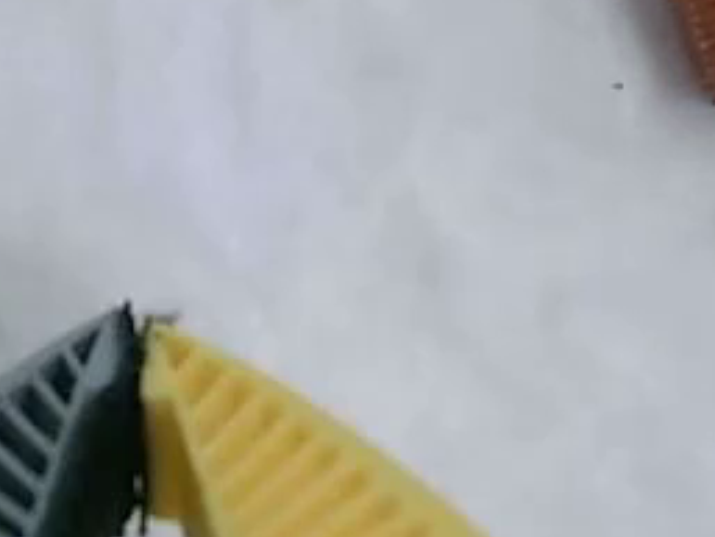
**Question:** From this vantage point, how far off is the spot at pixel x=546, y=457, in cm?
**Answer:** About 14 centimeters

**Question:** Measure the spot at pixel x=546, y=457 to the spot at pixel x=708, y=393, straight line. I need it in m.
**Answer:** About 0.02 meters

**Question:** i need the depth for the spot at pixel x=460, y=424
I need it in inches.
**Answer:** About 6 inches

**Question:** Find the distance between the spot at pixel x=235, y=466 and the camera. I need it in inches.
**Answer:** About 4 inches

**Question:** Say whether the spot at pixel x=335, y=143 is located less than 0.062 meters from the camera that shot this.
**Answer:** No

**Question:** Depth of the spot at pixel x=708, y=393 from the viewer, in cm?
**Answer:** About 14 centimeters

